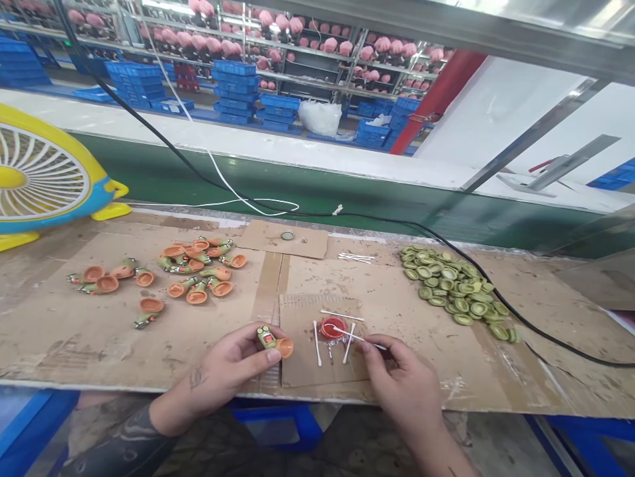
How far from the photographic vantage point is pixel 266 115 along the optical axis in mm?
2842

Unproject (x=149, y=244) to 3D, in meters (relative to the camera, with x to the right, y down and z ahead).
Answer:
(-0.338, 0.014, 0.383)

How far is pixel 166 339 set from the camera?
280mm

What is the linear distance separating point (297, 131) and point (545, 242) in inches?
133.42

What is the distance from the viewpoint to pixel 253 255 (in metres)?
0.420

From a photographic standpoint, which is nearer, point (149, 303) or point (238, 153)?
point (149, 303)

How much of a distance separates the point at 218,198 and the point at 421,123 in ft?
5.776

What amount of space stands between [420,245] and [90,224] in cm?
77.4

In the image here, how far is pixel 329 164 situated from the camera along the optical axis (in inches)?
34.41

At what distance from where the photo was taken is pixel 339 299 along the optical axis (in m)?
0.390

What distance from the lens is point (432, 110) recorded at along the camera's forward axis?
1.582 metres

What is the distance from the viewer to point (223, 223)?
1.556 ft

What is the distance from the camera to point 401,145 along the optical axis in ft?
5.694

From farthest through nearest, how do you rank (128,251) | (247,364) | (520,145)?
1. (520,145)
2. (128,251)
3. (247,364)

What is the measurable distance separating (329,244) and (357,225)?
0.143m

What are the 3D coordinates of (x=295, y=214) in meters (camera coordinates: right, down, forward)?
(-0.063, -0.089, 0.577)

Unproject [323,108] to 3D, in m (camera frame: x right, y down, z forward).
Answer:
(0.069, -2.402, 2.929)

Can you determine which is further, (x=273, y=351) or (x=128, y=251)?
(x=128, y=251)

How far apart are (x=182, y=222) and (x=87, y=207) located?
16.7 cm

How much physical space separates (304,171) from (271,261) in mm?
536

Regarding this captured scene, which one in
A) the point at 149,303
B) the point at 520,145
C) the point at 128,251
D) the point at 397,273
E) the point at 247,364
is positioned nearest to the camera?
the point at 247,364

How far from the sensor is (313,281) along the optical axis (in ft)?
1.355

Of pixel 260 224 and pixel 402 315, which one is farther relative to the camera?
pixel 260 224
